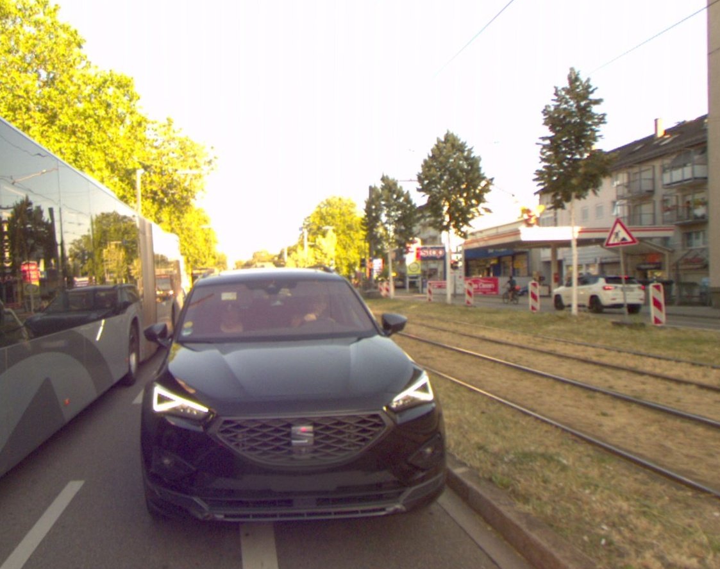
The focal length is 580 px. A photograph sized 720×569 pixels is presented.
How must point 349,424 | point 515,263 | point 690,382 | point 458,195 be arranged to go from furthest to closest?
point 515,263 → point 458,195 → point 690,382 → point 349,424

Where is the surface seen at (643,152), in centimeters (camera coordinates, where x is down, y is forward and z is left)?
(-1160, 5907, -2370)

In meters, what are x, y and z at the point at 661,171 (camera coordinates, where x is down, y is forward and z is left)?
(-9.31, 55.37, -23.51)

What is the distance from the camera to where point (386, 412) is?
3.35m

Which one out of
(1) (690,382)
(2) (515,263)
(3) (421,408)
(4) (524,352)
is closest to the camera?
(3) (421,408)

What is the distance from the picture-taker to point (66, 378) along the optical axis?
5010 mm

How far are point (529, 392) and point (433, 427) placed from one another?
18.5 feet

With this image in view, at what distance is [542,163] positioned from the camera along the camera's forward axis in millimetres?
19332

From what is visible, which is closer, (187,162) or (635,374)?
(635,374)

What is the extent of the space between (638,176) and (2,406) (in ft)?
202

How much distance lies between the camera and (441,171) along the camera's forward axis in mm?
28269

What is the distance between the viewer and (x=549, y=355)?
1298cm

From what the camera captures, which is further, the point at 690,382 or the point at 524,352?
the point at 524,352

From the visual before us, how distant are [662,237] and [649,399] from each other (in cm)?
5116

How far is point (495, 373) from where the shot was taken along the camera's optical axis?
10355 mm

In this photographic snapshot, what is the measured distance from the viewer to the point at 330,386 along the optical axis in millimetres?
3571

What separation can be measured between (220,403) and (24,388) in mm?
1905

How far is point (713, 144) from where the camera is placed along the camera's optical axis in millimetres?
28673

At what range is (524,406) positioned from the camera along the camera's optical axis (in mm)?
7843

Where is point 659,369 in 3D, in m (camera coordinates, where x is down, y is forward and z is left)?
(1.43, 11.26, -4.76)

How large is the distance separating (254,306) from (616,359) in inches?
382

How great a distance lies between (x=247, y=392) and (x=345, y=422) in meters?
0.69

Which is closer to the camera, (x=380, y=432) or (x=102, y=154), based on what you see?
(x=380, y=432)
